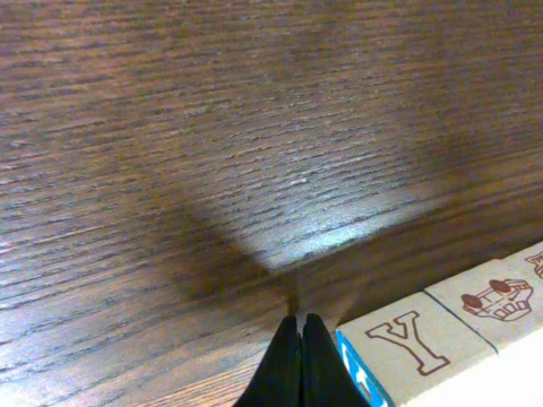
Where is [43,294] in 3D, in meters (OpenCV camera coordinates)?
(-0.046, 0.018, 0.078)

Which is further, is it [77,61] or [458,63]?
[458,63]

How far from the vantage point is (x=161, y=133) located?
7.4 centimetres

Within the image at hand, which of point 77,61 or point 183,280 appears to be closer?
point 77,61

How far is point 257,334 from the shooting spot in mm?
98

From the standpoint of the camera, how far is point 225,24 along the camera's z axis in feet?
0.233

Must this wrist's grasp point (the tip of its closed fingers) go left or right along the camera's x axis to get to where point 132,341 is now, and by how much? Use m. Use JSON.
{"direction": "left", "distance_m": 0.040}

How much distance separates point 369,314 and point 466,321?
27 mm

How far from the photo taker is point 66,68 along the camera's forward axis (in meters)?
0.066

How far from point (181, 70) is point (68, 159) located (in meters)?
0.027

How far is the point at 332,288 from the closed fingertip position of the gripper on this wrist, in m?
0.015

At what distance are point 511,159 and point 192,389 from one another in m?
0.113

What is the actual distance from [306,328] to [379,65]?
2.49 inches

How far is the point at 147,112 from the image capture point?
7.2 centimetres

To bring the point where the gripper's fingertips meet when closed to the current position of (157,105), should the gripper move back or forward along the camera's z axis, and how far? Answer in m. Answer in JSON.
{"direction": "back", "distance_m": 0.022}

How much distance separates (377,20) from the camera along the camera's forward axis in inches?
3.12

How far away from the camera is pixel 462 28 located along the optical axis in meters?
0.086

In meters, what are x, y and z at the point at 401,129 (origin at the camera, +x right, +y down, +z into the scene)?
(0.033, -0.019, 0.090)

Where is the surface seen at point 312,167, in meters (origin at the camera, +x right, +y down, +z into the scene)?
(0.010, -0.008, 0.087)

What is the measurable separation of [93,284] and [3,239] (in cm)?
1.8

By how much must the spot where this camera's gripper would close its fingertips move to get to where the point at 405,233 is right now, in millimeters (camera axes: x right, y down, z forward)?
(31, -25, 8)

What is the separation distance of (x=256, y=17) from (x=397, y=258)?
0.074 meters

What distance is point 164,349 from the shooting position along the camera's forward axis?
0.091 meters

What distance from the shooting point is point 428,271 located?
11.1cm
